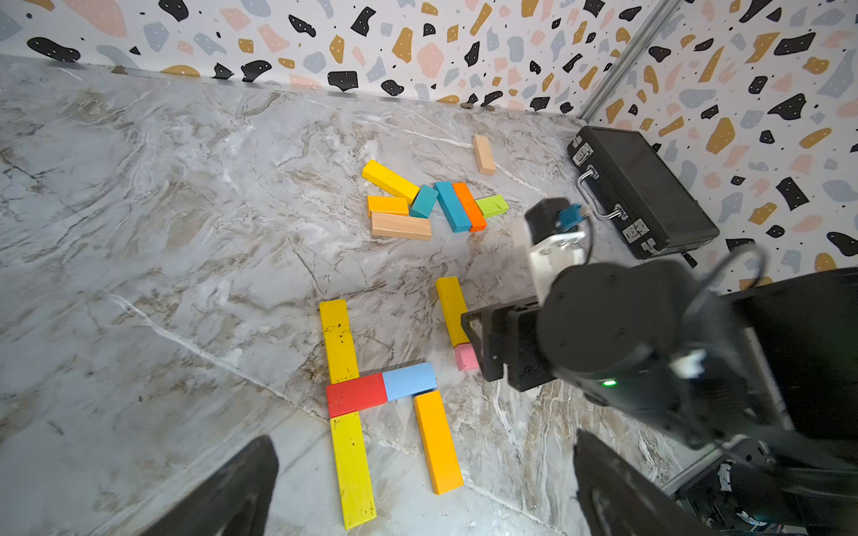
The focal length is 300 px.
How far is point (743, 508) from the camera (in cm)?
39.7
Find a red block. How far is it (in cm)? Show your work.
Position in the image: (362, 393)
Endpoints: (328, 402), (385, 387)
Apparent size = sqrt((385 - 328)^2 + (402 - 387)^2) = 59 px
Actual size: about 5.9 cm
Distance from the camera = focal length * actual size / apparent size = 300 * 5.9 / 59 = 30.0 cm
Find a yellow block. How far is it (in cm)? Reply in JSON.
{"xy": [445, 473], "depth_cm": 30.6}
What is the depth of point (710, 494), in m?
0.395
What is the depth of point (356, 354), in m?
0.349
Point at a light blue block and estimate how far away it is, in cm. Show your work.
Position in the image: (412, 380)
Endpoints: (384, 387), (434, 375)
Apparent size = sqrt((434 - 384)^2 + (387 - 375)^2) = 51 px
Actual size: about 5.8 cm
Distance from the camera = focal length * actual size / apparent size = 300 * 5.8 / 51 = 34.1 cm
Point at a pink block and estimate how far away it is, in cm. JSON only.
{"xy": [463, 352], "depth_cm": 37.3}
